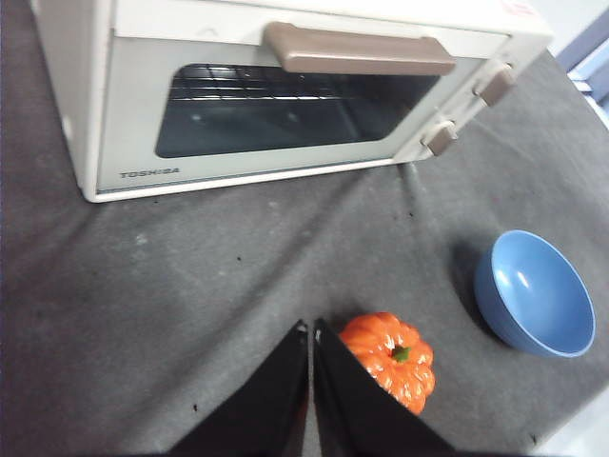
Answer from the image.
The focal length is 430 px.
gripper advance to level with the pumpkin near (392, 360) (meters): 0.17
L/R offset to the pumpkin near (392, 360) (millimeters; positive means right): 63
